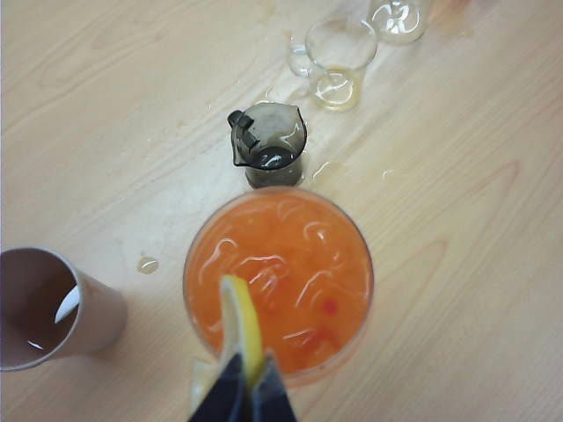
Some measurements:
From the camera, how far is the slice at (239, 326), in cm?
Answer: Approximately 10.8cm.
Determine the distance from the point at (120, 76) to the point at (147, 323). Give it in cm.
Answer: About 24.6cm apart.
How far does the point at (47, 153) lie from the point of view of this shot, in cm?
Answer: Estimated at 37.7cm.
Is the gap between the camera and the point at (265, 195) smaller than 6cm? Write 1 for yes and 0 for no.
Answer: 0
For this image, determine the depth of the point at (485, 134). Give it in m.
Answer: Looks like 0.372m.
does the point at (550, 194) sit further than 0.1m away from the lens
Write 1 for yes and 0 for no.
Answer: 1
